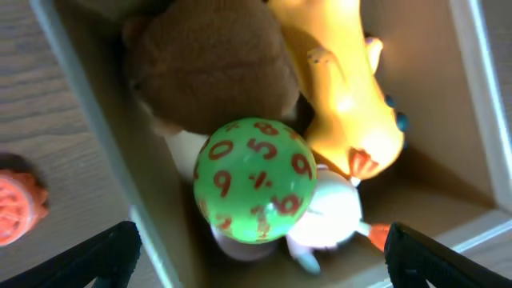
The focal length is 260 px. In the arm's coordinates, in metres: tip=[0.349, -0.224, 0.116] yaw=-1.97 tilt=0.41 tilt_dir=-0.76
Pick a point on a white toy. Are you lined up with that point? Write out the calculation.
White toy: pixel (330, 223)
Going straight down, the gripper lands at: (249, 218)
Gap right in the picture ~ 0.051 m
Gap up in the picture ~ -0.016 m
Picture right, in the arm's axes = (cos(yaw), sin(yaw)) = (cos(-1.97), sin(-1.97)) = (-0.389, -0.921)
Picture up, in the arm's axes = (-sin(yaw), cos(yaw)) = (0.921, -0.389)
Move = gap right * picture right + gap up * picture up = 0.051 * (-0.389, -0.921) + (-0.016) * (0.921, -0.389) = (-0.035, -0.041) m
New position = tip + move = (0.349, -0.224) + (-0.035, -0.041) = (0.314, -0.265) m
Length of the move = sqrt((-0.035)**2 + (-0.041)**2) = 0.054 m
Lined up (within 0.02 m)? 0.054 >= 0.02, so no
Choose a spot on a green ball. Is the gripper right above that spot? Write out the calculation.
Green ball: pixel (254, 171)
Going straight down, the gripper lands at: (249, 218)
Gap right in the picture ~ 0.002 m
Gap up in the picture ~ 0.020 m
Picture right, in the arm's axes = (cos(yaw), sin(yaw)) = (cos(-1.97), sin(-1.97)) = (-0.389, -0.921)
Picture up, in the arm's axes = (-sin(yaw), cos(yaw)) = (0.921, -0.389)
Move = gap right * picture right + gap up * picture up = 0.002 * (-0.389, -0.921) + 0.020 * (0.921, -0.389) = (0.018, -0.010) m
New position = tip + move = (0.349, -0.224) + (0.018, -0.010) = (0.367, -0.234) m
Length of the move = sqrt(0.018**2 + (-0.010)**2) = 0.021 m
Lined up (within 0.02 m)? 0.021 >= 0.02, so no
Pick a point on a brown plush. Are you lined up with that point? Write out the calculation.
Brown plush: pixel (209, 69)
Going straight down, the gripper lands at: (249, 218)
Gap right in the picture ~ -0.018 m
Gap up in the picture ~ 0.068 m
Picture right, in the arm's axes = (cos(yaw), sin(yaw)) = (cos(-1.97), sin(-1.97)) = (-0.389, -0.921)
Picture up, in the arm's axes = (-sin(yaw), cos(yaw)) = (0.921, -0.389)
Move = gap right * picture right + gap up * picture up = -0.018 * (-0.389, -0.921) + 0.068 * (0.921, -0.389) = (0.070, -0.010) m
New position = tip + move = (0.349, -0.224) + (0.070, -0.010) = (0.419, -0.234) m
Length of the move = sqrt(0.070**2 + (-0.010)**2) = 0.071 m
Lined up (within 0.02 m)? 0.071 >= 0.02, so no
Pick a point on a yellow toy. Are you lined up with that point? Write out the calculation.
Yellow toy: pixel (354, 135)
Going straight down, the gripper lands at: (249, 218)
Gap right in the picture ~ 0.069 m
Gap up in the picture ~ 0.035 m
Picture right, in the arm's axes = (cos(yaw), sin(yaw)) = (cos(-1.97), sin(-1.97)) = (-0.389, -0.921)
Picture up, in the arm's axes = (-sin(yaw), cos(yaw)) = (0.921, -0.389)
Move = gap right * picture right + gap up * picture up = 0.069 * (-0.389, -0.921) + 0.035 * (0.921, -0.389) = (0.005, -0.077) m
New position = tip + move = (0.349, -0.224) + (0.005, -0.077) = (0.354, -0.301) m
Length of the move = sqrt(0.005**2 + (-0.077)**2) = 0.077 m
Lined up (within 0.02 m)? 0.077 >= 0.02, so no
